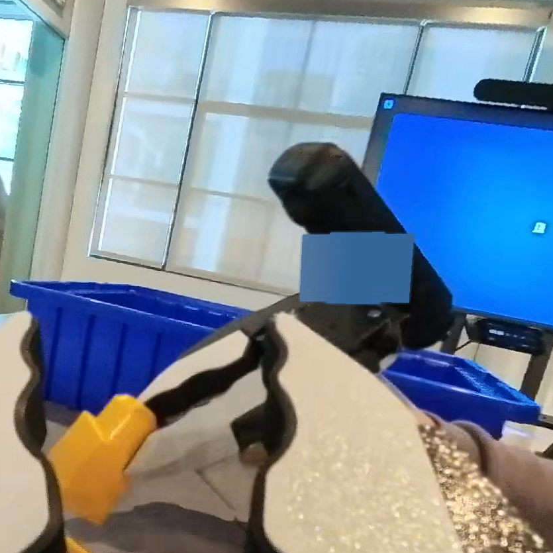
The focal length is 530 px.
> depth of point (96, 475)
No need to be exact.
0.23 m
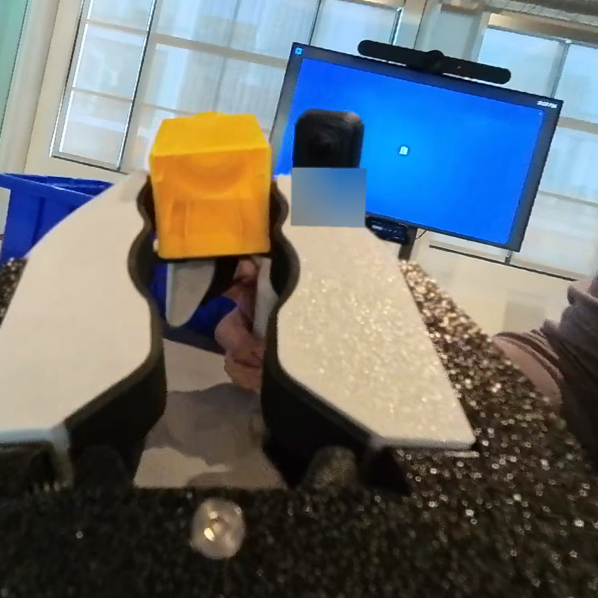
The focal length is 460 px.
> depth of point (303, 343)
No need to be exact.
0.08 m
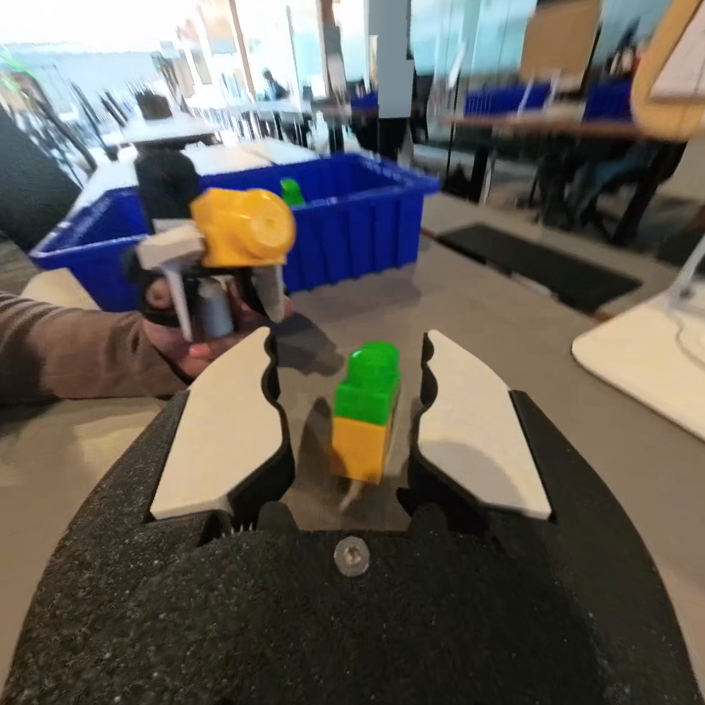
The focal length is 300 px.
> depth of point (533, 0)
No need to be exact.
3.02 m
